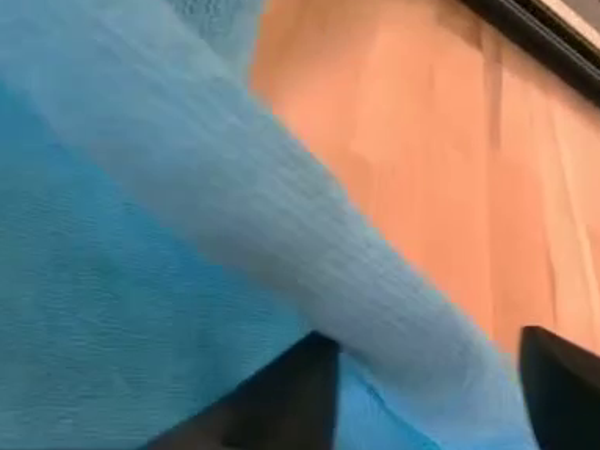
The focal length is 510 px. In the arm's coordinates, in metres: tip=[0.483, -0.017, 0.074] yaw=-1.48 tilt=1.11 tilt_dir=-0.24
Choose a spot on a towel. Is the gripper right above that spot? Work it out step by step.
Towel: pixel (389, 350)
Where the gripper would land: (425, 358)
Gap right in the image ≈ -0.011 m
Gap up in the image ≈ -0.002 m
Image right, in the arm's axes = (cos(yaw), sin(yaw)) = (cos(-1.48), sin(-1.48)) = (0.091, -0.996)
Image up, in the arm's axes = (-sin(yaw), cos(yaw)) = (0.996, 0.091)
Move = gap right * image right + gap up * image up = -0.011 * (0.091, -0.996) + (-0.002) * (0.996, 0.091) = (-0.003, 0.011) m
Target = tip + move = (0.483, -0.017) + (-0.003, 0.011) = (0.480, -0.006) m
Distance to move = sqrt((-0.003)^2 + 0.011^2) = 0.011 m
Lined up (within 0.02 m)? 0.011 < 0.02, so yes
